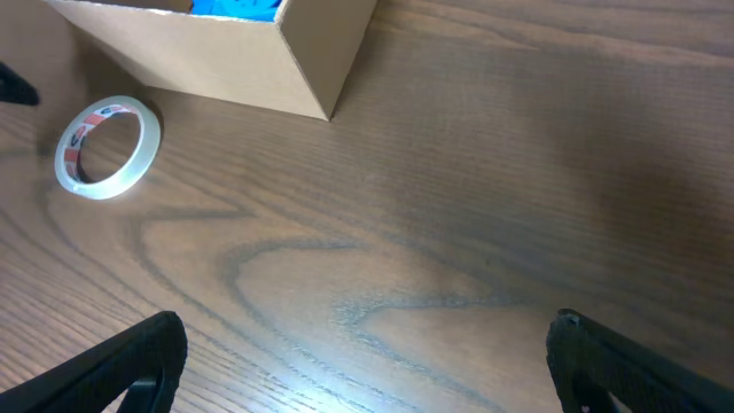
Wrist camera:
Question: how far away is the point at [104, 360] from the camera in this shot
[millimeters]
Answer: 68 millimeters

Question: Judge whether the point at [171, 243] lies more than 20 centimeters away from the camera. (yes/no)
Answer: Yes

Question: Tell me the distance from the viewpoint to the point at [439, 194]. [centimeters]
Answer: 25.3 centimeters

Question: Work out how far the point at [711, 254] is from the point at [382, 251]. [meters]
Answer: 0.189 meters

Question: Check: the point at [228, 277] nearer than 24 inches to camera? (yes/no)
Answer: Yes

